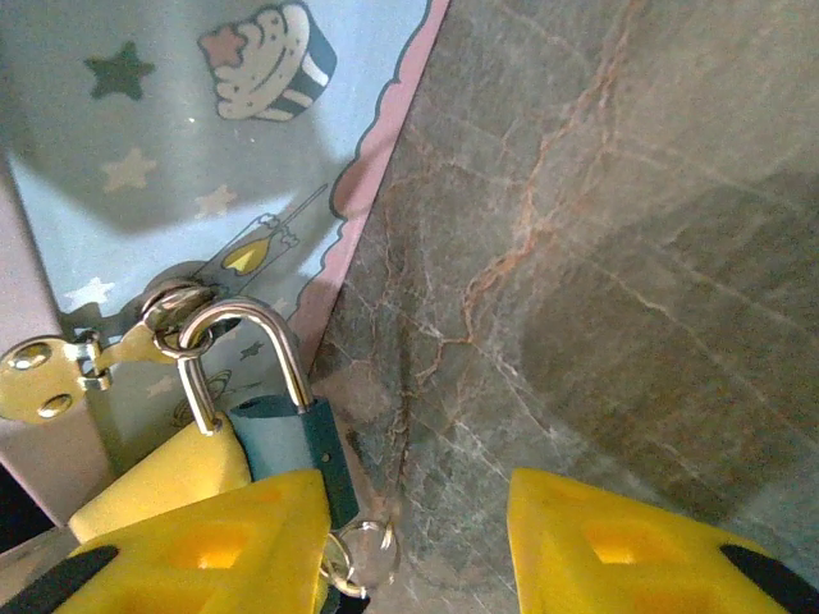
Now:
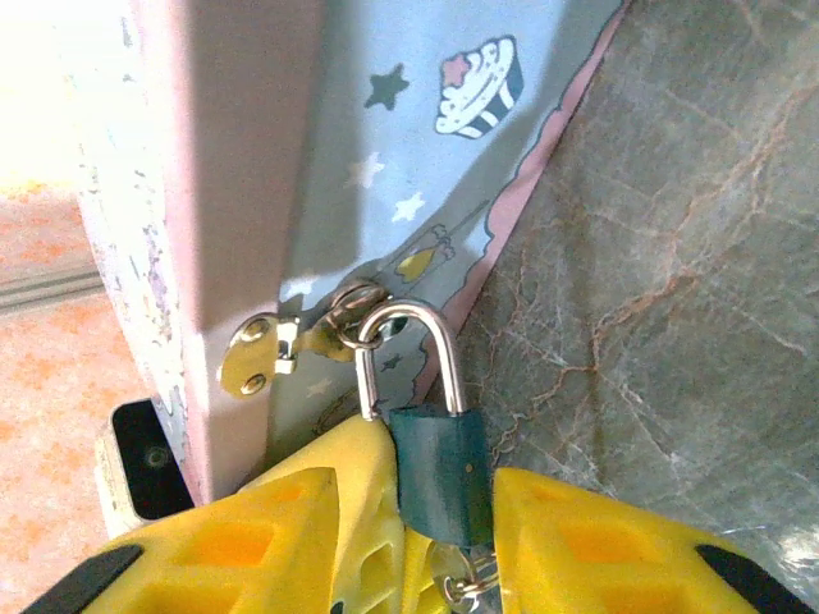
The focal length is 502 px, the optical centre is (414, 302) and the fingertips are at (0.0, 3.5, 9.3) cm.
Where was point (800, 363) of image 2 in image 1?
[664, 326]
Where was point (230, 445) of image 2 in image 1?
[53, 463]
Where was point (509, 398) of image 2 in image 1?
[396, 375]
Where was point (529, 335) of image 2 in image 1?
[404, 306]
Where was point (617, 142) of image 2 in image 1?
[461, 75]
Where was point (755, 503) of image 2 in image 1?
[632, 478]
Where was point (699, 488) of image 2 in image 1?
[579, 464]
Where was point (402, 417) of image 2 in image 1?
[247, 420]
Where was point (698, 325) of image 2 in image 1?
[561, 287]
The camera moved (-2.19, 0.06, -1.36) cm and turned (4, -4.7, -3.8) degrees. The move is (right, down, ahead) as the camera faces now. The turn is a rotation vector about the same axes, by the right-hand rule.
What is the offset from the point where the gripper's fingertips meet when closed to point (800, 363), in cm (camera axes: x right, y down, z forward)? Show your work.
Same point in image 1: (664, 326)
Lens distortion: small
Without the rotation = (664, 326) rotated by (-4, 4.7, 3.8) degrees = (716, 382)
Parallax in x = 716 - 800 = -84 px
Pixels from centre = 716 - 414 = 302 px
Depth = (focal length * move right - pixels from centre * move ahead) / parallax = (502 * (-2.19) - 302 * (-1.36)) / (-84) = (-1099.38 - (-410.72)) / (-84) = -688.66 / (-84) = 8.2 cm
Right of the camera = (x - centre x) * depth / focal length = (800 - 414) * 8.2 / 502 = 6.3 cm
Down from the camera = (y - centre y) * depth / focal length = (363 - 302) * 8.2 / 502 = 1.0 cm
From the fingertips = (right, down, depth) - fingertips = (6.3, 1.0, 8.2) - (0.0, 3.5, 9.3) = (6.3, -2.5, -1.1) cm
Would the fingertips close on that exact spot? no
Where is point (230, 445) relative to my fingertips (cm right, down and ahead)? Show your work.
Same point in image 1: (53, 463)
Lens distortion: small
Without the rotation = (53, 463) rotated by (-4, 4.7, 3.8) degrees = (94, 470)
Parallax in x = 94 - 230 = -136 px
Pixels from centre = 94 - 414 = -320 px
Depth = (focal length * move right - pixels from centre * move ahead) / parallax = (502 * (-2.19) - (-320) * (-1.36)) / (-136) = (-1099.38 - 435.2) / (-136) = -1534.58 / (-136) = 11.3 cm
Right of the camera = (x - centre x) * depth / focal length = (230 - 414) * 11.3 / 502 = -4.1 cm
Down from the camera = (y - centre y) * depth / focal length = (445 - 302) * 11.3 / 502 = 3.2 cm
From the fingertips = (right, down, depth) - fingertips = (-4.1, 3.2, 11.3) - (0.0, 3.5, 9.3) = (-4.1, -0.3, 2.0) cm
Would the fingertips close on that exact spot? no
